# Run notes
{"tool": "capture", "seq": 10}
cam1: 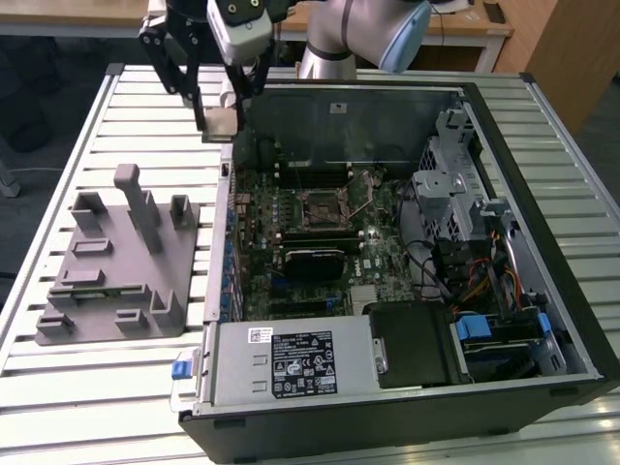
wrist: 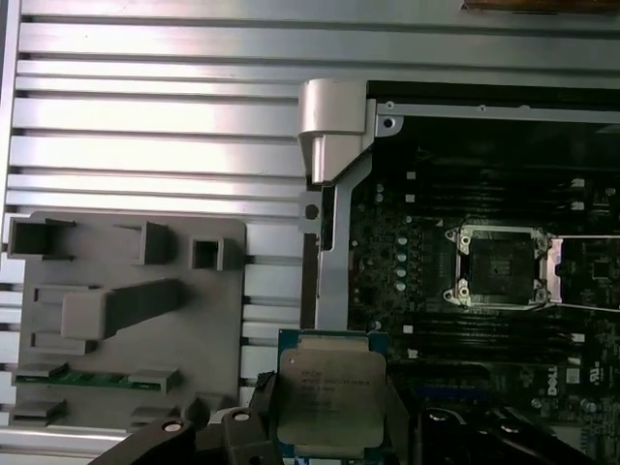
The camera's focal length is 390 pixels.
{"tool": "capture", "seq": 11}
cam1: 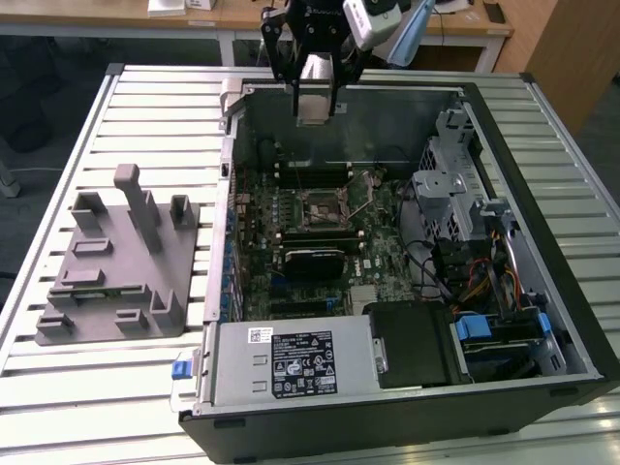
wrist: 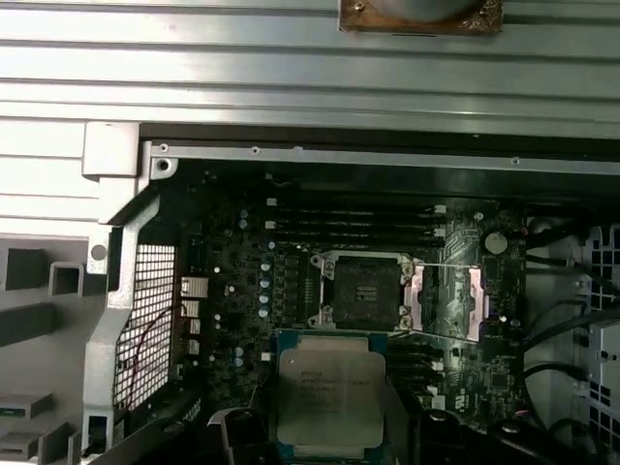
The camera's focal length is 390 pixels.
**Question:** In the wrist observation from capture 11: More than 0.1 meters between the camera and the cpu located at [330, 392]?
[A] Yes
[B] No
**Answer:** A

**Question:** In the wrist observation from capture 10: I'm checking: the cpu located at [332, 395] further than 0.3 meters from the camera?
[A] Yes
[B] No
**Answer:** B

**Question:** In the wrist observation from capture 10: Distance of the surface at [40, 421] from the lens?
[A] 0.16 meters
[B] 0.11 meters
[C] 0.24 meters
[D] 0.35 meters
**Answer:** D

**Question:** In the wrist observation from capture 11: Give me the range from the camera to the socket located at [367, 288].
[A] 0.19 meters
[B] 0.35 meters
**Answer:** B

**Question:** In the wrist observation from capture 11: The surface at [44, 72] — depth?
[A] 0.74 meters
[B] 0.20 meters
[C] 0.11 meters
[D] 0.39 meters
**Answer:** D

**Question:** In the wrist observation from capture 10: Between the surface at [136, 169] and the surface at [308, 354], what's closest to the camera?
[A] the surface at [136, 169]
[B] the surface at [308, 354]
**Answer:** B

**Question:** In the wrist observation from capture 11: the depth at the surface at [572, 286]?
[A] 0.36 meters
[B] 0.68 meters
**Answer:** A

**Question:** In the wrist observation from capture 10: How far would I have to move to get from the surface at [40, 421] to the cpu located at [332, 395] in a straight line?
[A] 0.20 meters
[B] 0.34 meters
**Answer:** B

